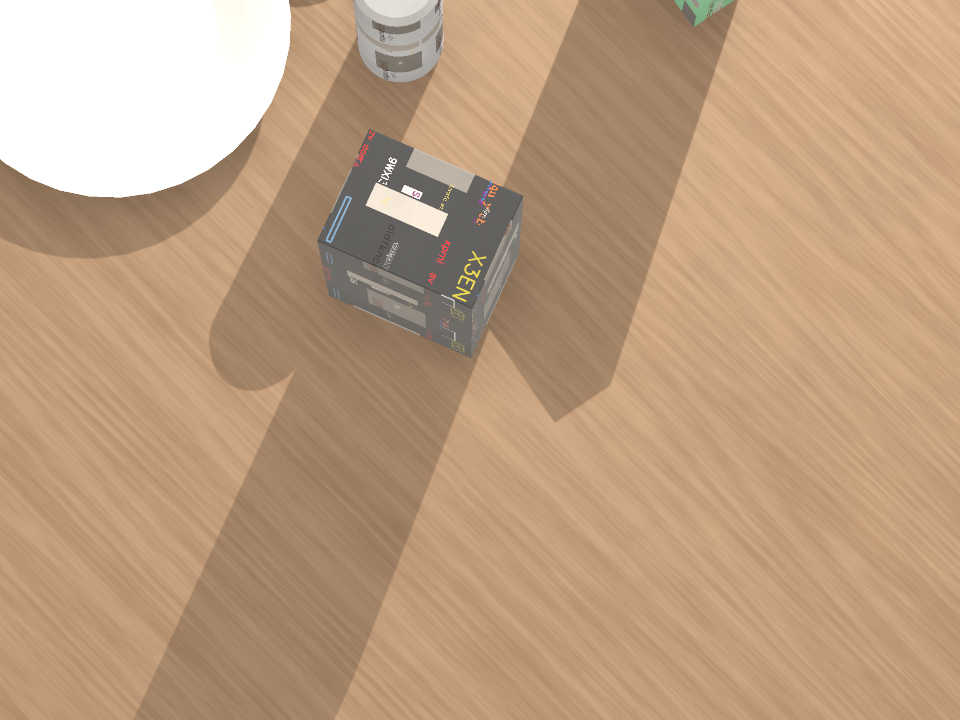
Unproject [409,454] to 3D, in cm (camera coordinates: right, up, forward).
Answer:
(-4.3, -5.8, 191.1)

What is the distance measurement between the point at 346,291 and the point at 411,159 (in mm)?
137

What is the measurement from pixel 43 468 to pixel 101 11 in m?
0.29

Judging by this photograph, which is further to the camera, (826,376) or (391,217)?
(826,376)

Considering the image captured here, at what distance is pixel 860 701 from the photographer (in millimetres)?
1887

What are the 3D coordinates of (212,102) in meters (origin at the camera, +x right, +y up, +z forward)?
(-0.165, 0.159, 1.940)

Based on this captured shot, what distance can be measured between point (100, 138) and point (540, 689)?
0.43 m

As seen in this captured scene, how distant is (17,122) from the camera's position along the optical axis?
76.10 inches

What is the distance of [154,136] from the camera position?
1937mm

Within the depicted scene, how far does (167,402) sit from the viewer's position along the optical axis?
6.286 ft

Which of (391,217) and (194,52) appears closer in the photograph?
(391,217)

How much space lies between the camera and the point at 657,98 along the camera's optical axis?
1951mm

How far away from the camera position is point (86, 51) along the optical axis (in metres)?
1.95

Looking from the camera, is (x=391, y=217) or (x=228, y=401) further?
(x=228, y=401)

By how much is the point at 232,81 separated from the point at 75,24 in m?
0.11

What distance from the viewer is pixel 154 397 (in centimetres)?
191.7

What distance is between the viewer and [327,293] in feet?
6.33
